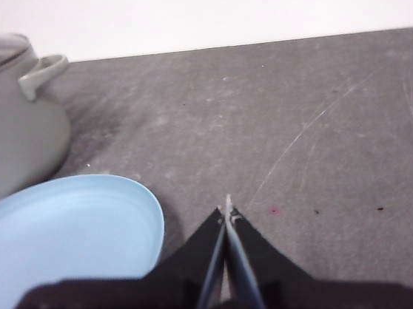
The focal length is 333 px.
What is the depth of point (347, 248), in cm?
25.8
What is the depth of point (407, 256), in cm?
24.4
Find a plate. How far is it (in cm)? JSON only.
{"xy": [64, 240], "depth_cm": 29.7}
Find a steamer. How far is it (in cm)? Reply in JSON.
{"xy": [17, 114], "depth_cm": 32.8}
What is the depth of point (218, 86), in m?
0.561
